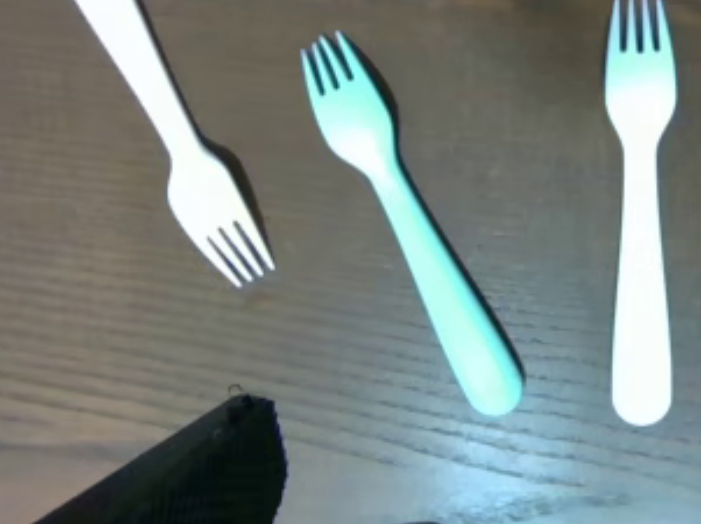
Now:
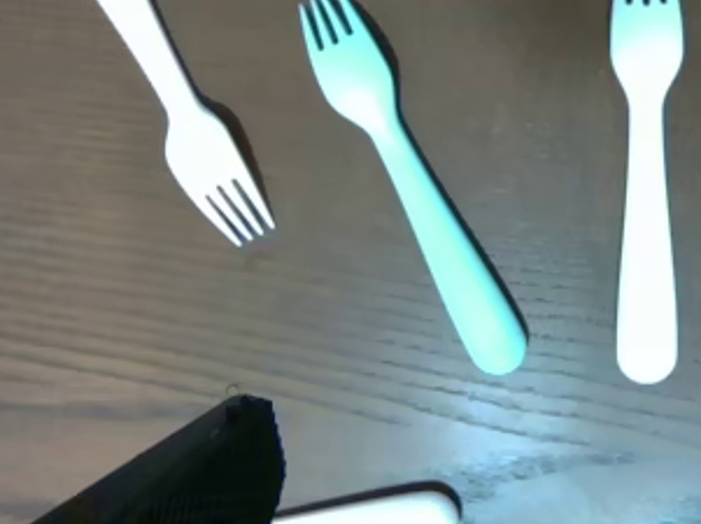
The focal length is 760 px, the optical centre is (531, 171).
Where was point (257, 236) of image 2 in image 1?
[257, 277]
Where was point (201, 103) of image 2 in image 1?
[204, 146]
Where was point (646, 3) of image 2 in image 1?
[640, 50]
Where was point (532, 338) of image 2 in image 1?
[528, 379]
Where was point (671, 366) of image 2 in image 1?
[666, 408]
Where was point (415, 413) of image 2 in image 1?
[412, 454]
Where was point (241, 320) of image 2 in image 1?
[239, 360]
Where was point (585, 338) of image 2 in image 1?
[581, 379]
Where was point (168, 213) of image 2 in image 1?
[170, 253]
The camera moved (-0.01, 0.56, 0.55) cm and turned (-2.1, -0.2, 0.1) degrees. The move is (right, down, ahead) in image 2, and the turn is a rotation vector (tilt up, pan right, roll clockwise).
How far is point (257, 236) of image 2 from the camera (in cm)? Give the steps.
Same point in image 1: (257, 277)
Lens distortion: small
Corrected for the turn = (257, 277) rotated by (2.1, 0.2, -0.1) degrees = (261, 249)
Disparity in y = 249 - 236 = 13 px
Pixels from centre = 249 - 171 = 78 px
Depth = (focal length * move down - pixels from centre * move ahead) / disparity = (760 * 0.56 - 78 * 0.55) / 13 = (425.6 - 42.9) / 13 = 382.7 / 13 = 29.4 cm
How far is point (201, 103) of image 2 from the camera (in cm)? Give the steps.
Same point in image 1: (204, 146)
Lens distortion: small
Corrected for the turn = (204, 146) rotated by (2.1, 0.2, -0.1) degrees = (206, 119)
Disparity in y = 119 - 103 = 16 px
Pixels from centre = 119 - 171 = -52 px
Depth = (focal length * move down - pixels from centre * move ahead) / disparity = (760 * 0.56 - (-52) * 0.55) / 16 = (425.6 - (-28.6)) / 16 = 454.2 / 16 = 28.4 cm
